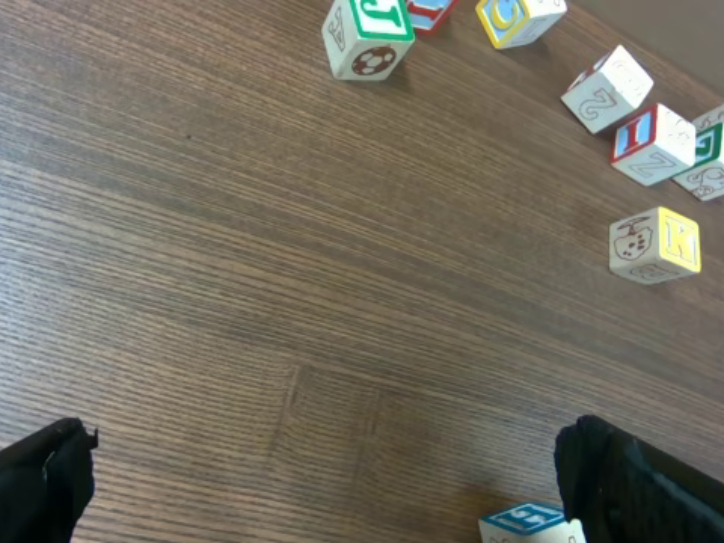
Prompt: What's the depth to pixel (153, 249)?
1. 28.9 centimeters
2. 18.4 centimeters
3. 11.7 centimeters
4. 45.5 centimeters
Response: 2.

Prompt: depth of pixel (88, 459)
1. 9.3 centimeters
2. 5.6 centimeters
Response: 1.

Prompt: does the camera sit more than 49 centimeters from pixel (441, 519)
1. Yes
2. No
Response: 2.

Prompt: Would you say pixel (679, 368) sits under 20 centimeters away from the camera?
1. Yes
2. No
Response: 2.

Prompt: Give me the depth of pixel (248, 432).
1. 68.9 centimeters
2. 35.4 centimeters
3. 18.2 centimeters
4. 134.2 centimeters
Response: 3.

